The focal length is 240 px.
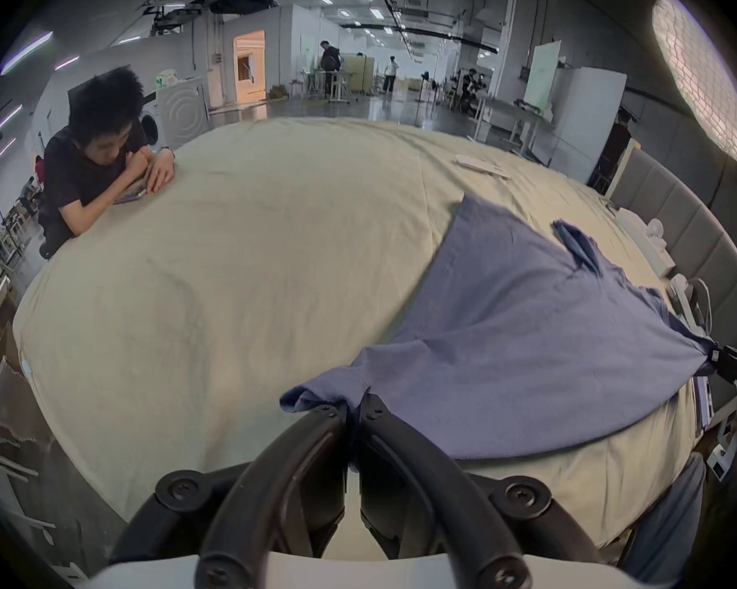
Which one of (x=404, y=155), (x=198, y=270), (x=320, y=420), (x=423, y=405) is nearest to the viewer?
(x=320, y=420)

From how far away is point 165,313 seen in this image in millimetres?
186

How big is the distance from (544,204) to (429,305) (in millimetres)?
495

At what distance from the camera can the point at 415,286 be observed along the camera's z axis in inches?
9.37

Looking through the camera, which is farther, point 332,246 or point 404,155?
point 404,155

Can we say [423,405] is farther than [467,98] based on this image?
No

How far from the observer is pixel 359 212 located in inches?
12.46

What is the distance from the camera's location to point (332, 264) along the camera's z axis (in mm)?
247

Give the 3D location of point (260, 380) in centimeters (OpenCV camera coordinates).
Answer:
(-8.2, 6.6, 16.3)

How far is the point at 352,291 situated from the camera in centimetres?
22.6

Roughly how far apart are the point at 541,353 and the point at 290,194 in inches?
15.27

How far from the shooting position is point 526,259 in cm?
27.4

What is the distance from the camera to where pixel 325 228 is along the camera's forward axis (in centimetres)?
28.8

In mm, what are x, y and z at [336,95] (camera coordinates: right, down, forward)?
(-680, -4365, 4013)

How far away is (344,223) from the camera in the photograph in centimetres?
29.6

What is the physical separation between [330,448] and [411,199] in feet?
1.172

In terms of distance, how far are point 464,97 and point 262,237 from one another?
7.077 m

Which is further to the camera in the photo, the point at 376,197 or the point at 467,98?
the point at 467,98

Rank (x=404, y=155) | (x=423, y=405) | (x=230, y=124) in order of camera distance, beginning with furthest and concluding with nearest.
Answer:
(x=230, y=124), (x=404, y=155), (x=423, y=405)

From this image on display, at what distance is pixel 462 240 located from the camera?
28.8 centimetres

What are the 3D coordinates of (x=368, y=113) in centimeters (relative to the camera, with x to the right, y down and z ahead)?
(1.9, -307.9, 330.0)

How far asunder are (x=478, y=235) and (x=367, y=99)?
6.105m

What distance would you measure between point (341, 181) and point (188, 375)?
359mm
